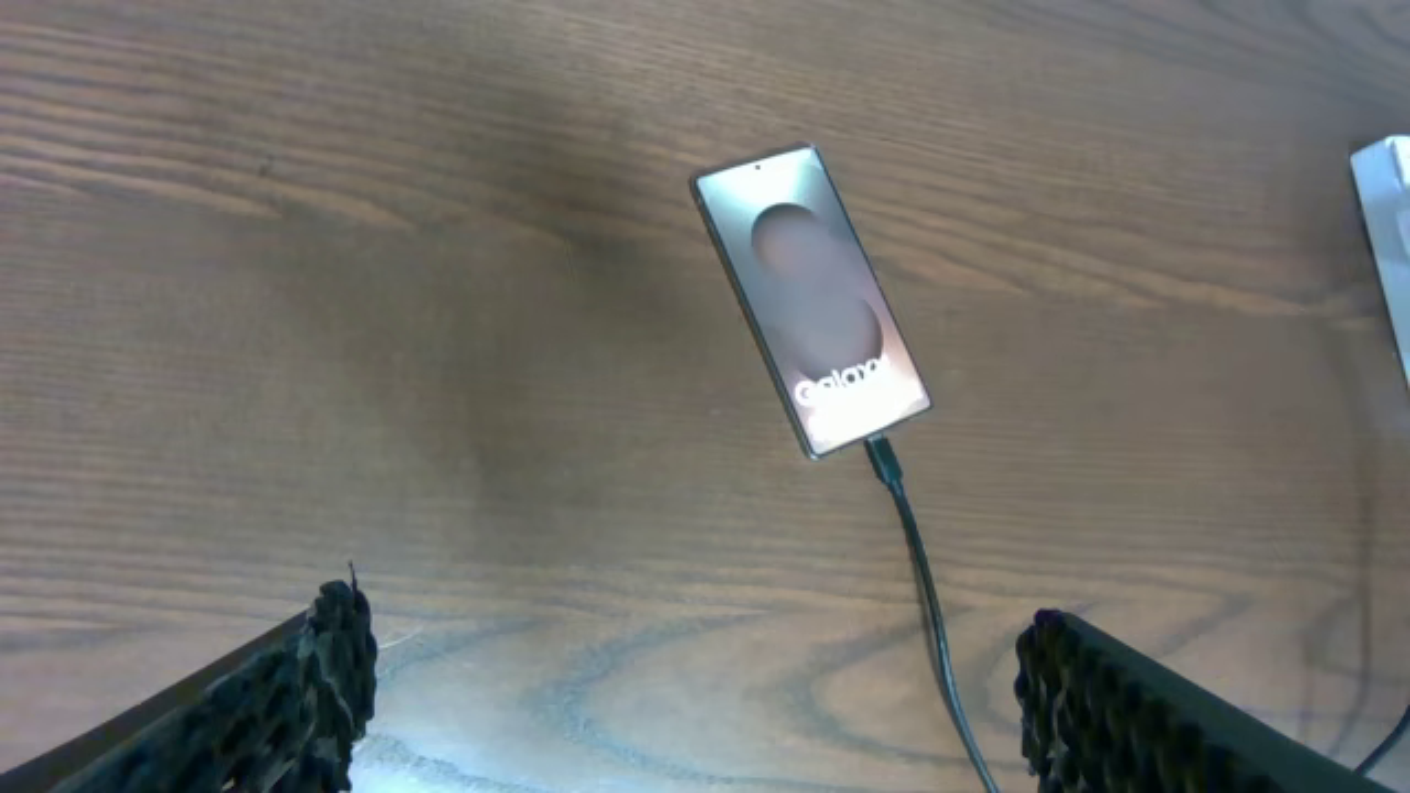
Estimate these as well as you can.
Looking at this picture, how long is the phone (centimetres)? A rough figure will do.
Around 16 centimeters long.
